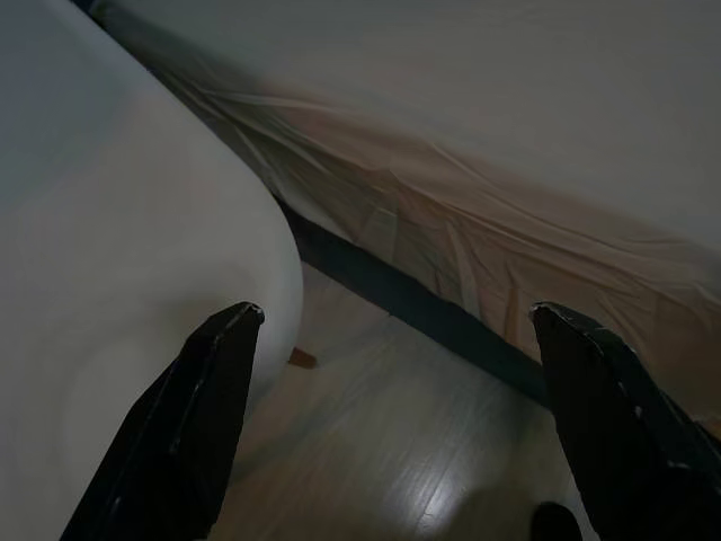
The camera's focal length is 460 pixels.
From where the picture was taken, the point at (287, 328) is about 36.5cm away.
The point at (510, 195) appears at a camera distance of 38.8cm.
Measured from the camera, the point at (261, 473) is 73.4cm away.
The actual distance between the point at (178, 50) and the point at (261, 473) is close to 61.7cm.
The distance between the lens and the point at (480, 262) is 46.5cm.
Straight-line distance, the point at (480, 262) to the point at (287, 328): 21.2cm.
